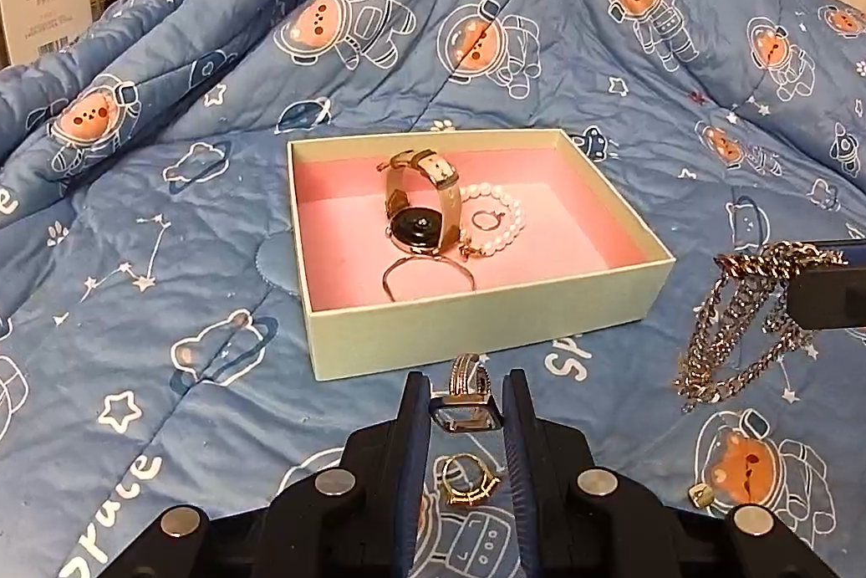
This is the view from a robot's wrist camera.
**Question:** Is this statement false or true: the box at (523, 295) is smaller than the watch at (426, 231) in real life?
**Answer:** false

**Question:** At the same range, which of the box at (523, 295) or the watch would return more points to a depth camera?
**Answer:** the box

